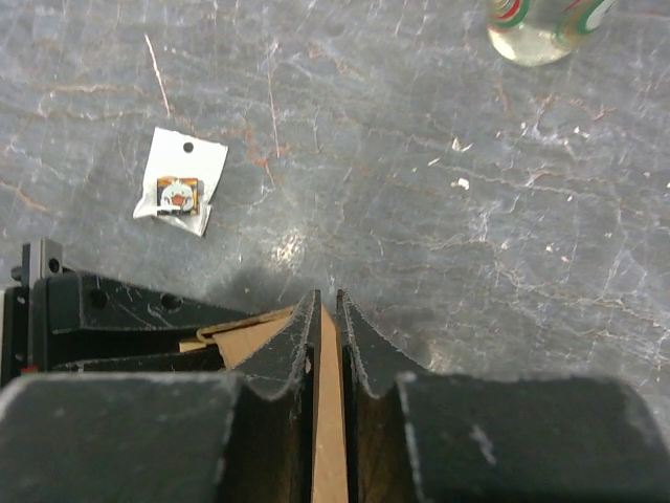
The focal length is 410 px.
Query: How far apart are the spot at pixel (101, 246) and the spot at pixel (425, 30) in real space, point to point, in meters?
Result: 0.270 meters
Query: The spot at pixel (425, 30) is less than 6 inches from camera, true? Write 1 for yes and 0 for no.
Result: 0
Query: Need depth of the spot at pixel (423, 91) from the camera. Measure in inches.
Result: 10.4 inches
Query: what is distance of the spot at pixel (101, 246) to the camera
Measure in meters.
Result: 0.293 meters
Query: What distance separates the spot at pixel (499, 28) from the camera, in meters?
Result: 0.231 meters
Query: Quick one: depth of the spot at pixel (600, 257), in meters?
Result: 0.240 meters
